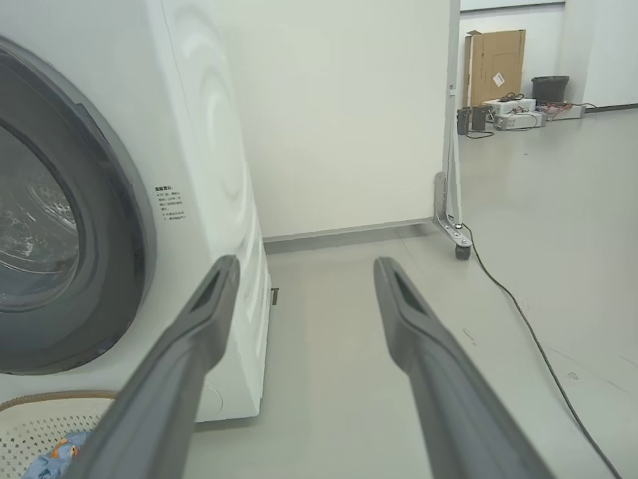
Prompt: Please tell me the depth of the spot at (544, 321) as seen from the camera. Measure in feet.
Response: 2.6

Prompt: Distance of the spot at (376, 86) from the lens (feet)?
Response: 3.2

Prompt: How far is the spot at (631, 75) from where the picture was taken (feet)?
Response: 8.4

